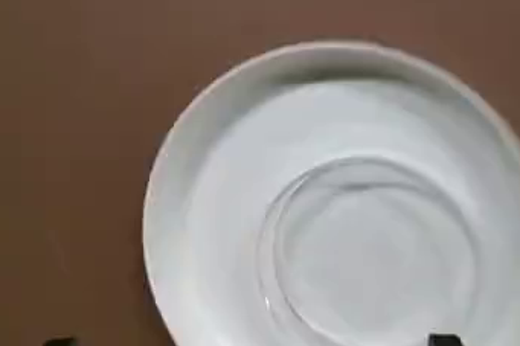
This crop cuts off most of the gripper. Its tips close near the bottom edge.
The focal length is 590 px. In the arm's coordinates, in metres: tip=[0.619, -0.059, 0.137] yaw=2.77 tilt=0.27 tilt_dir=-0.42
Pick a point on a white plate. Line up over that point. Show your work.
White plate: at (345, 209)
Going straight down, the gripper lands at: (348, 222)
Error right in the picture ~ -0.003 m
Error up in the picture ~ 0.007 m
Picture right, in the arm's axes = (cos(yaw), sin(yaw)) = (cos(2.77), sin(2.77)) = (-0.932, 0.363)
Picture up, in the arm's axes = (-sin(yaw), cos(yaw)) = (-0.363, -0.932)
Move = error right * picture right + error up * picture up = -0.003 * (-0.932, 0.363) + 0.007 * (-0.363, -0.932) = (0.000, -0.008) m
Target = tip + move = (0.619, -0.059) + (0.000, -0.008) = (0.619, -0.067) m
Distance to move = sqrt(0.000**2 + (-0.008)**2) = 0.008 m
Already lined up (within 0.02 m)? 0.008 < 0.02, so yes
